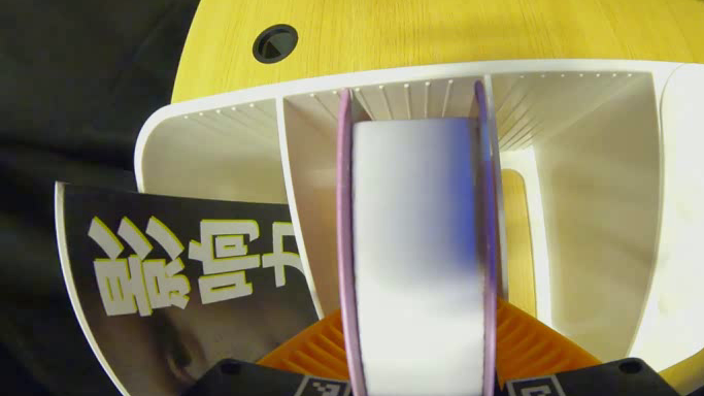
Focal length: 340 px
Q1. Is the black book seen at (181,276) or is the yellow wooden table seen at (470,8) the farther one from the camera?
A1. the yellow wooden table

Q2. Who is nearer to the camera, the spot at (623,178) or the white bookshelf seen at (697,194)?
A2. The white bookshelf seen at (697,194) is the nearer one.

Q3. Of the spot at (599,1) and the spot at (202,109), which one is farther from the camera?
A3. The spot at (599,1) lies farther out.

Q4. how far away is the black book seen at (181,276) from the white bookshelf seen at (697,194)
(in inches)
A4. Roughly 10 inches.

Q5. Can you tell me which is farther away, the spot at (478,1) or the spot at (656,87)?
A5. The spot at (478,1) is further.

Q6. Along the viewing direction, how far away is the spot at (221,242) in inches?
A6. 6 inches from the camera.

